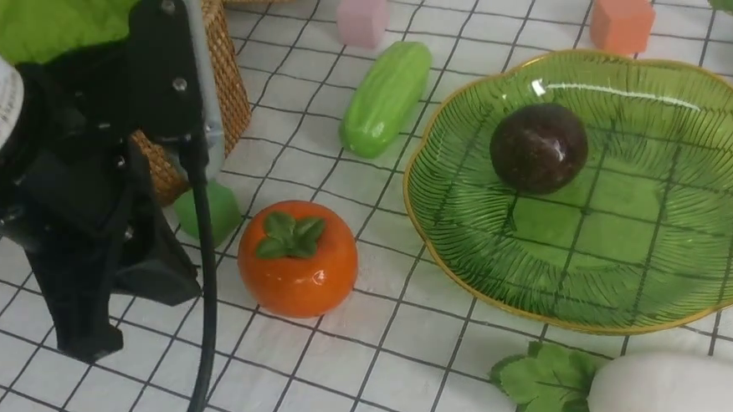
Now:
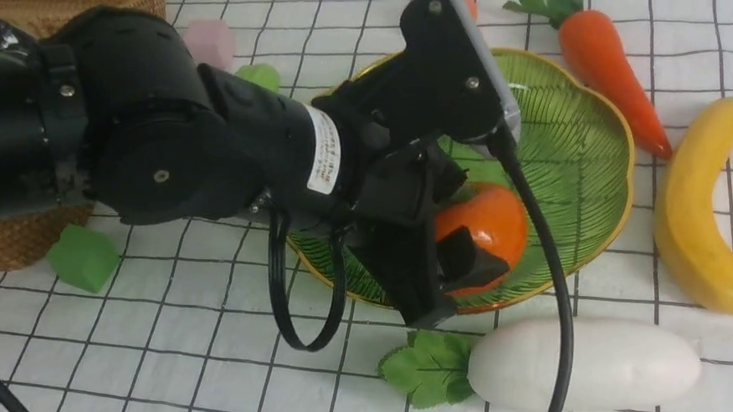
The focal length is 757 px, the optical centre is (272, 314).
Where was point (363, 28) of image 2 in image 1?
[526, 20]
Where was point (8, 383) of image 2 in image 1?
[120, 321]
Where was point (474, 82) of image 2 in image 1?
moved
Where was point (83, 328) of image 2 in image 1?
hidden
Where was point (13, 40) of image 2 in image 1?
moved
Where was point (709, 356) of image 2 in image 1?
out of view
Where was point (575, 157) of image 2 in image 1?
out of view
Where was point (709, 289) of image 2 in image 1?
out of view
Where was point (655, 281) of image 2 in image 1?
out of view
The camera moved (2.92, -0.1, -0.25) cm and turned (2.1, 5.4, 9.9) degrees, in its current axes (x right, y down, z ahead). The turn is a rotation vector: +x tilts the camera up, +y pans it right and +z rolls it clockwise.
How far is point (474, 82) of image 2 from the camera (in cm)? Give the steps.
In image 1: it moved, so can't triangulate
Depth ≈ 34.1 cm
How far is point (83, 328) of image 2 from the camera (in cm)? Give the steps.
In image 1: hidden, so can't triangulate
Depth ≈ 57.2 cm
